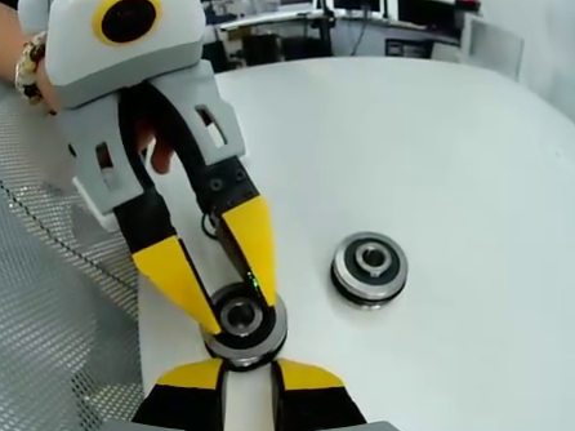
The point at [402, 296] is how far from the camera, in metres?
0.143 metres
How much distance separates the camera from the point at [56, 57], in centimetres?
6.2 centimetres
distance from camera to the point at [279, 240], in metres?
0.176 metres
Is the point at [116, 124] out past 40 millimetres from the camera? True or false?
True
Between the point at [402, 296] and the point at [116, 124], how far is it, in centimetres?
17.3 centimetres
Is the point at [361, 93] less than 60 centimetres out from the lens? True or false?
True
